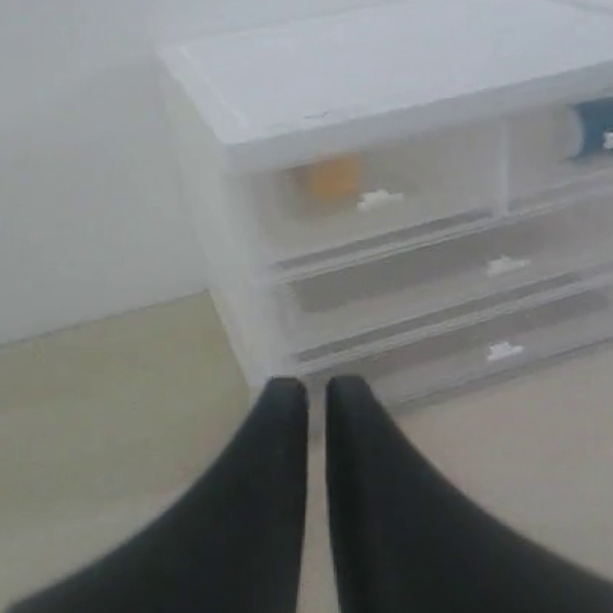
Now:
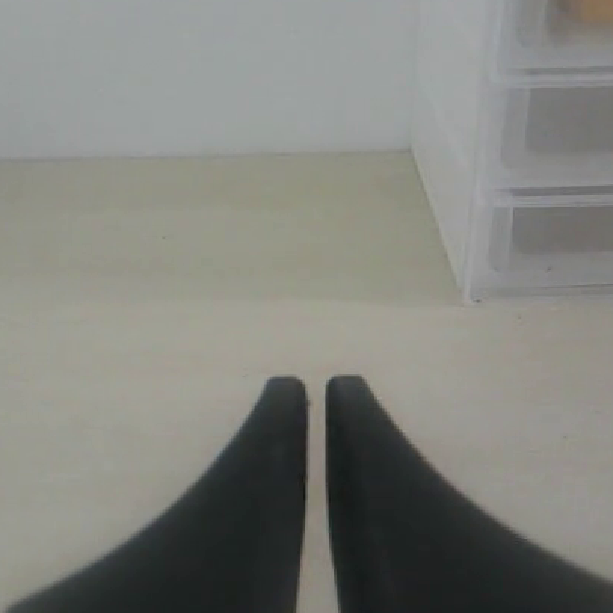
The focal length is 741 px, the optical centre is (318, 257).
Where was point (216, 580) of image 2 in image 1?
on the gripper
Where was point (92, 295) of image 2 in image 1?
out of view
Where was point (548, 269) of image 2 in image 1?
hidden
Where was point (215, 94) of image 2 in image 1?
[2, 287]
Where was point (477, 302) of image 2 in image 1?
hidden
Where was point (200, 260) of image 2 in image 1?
[18, 478]
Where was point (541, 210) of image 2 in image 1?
[323, 367]
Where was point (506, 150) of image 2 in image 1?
[280, 327]
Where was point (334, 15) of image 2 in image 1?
[105, 194]
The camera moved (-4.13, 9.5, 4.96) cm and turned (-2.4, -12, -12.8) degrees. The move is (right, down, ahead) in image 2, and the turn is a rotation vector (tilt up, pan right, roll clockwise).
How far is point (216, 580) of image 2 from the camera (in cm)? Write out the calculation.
In image 1: it moves with the camera, so can't triangulate
Estimated depth ≈ 6.1 cm
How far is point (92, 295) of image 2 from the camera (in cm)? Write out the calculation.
In image 1: out of view, so can't triangulate
Estimated depth ≈ 49.9 cm
